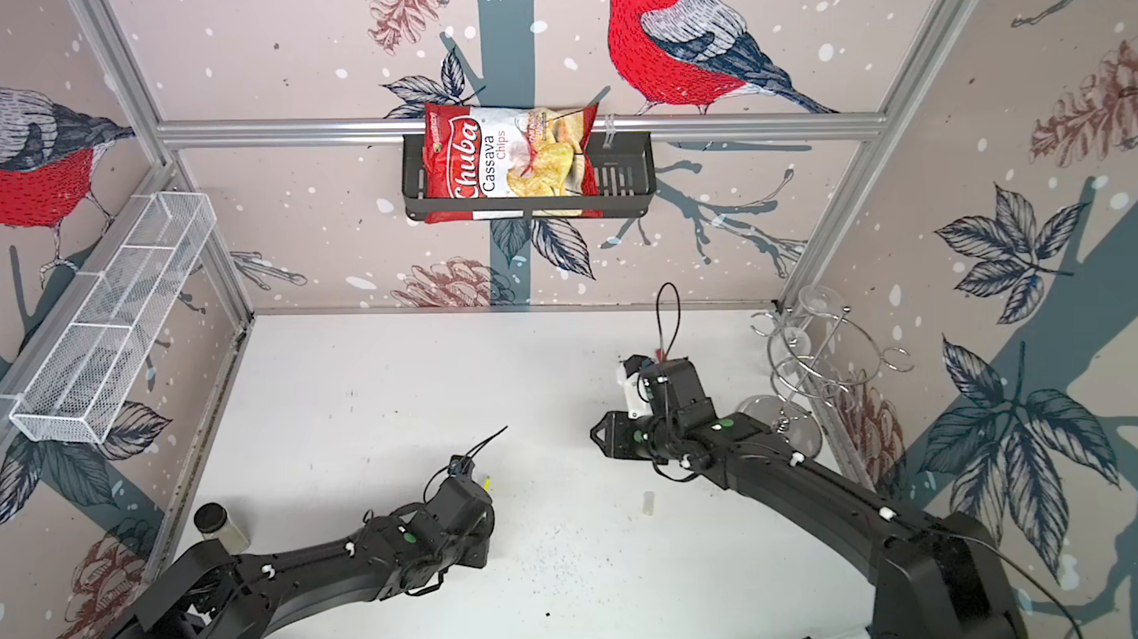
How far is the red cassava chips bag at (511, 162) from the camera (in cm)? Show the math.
Actual size ≈ 16.5 cm
Edge pixels: (509, 106), (513, 218)
Apparent size = √((513 − 509)² + (218 − 106)²) = 112 px
Focal length ≈ 570 px
Depth = focal length × actual size ÷ apparent size = 570 × 16.5 ÷ 112 = 84.0 cm
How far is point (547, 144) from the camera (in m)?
0.875
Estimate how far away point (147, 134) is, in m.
0.930
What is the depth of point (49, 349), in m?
0.690
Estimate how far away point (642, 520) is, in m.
0.930
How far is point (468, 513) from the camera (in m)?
0.689
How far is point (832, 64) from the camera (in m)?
0.890
